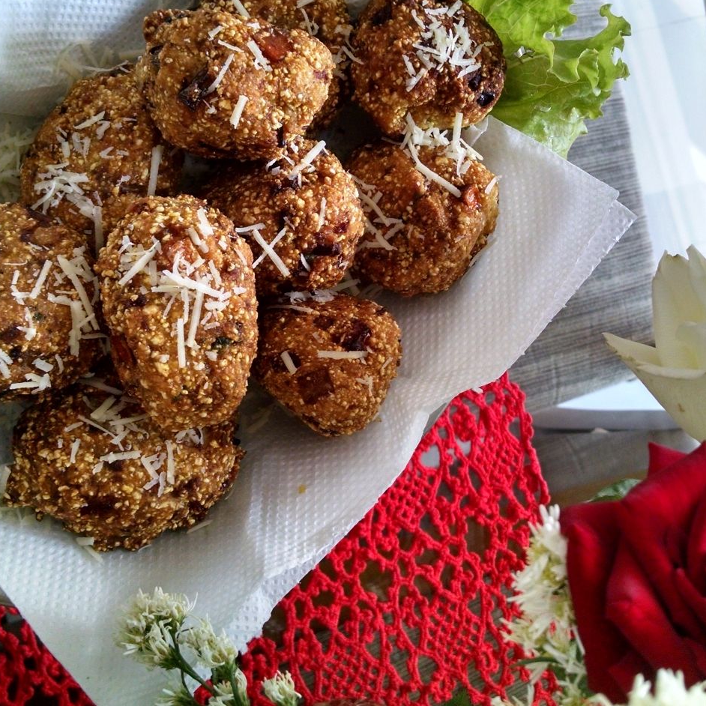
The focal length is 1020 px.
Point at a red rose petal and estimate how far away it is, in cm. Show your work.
Position in the image: (668, 522)
Endpoints: (663, 607), (683, 456)
Span in pixels = sqrt((683 - 663)^2 + (607 - 456)^2) = 152 px
True span ≈ 2.4 cm
Depth = focal length * true span / span in pixels = 1020 * 2.4 / 152 = 16.1 cm
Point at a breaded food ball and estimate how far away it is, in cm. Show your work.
Position in the image: (117, 466)
Endpoints: (13, 452), (232, 480)
Span in pixels = sqrt((232 - 13)^2 + (480 - 452)^2) = 221 px
True span ≈ 5.4 cm
Depth = focal length * true span / span in pixels = 1020 * 5.4 / 221 = 24.9 cm
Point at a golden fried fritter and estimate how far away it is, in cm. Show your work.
Position in the image: (179, 309)
Endpoints: (162, 197), (196, 424)
Span in pixels = sqrt((196 - 162)^2 + (424 - 197)^2) = 230 px
True span ≈ 5.2 cm
Depth = focal length * true span / span in pixels = 1020 * 5.2 / 230 = 23.1 cm
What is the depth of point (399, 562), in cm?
30.4
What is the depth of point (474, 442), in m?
0.32
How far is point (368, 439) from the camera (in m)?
0.28
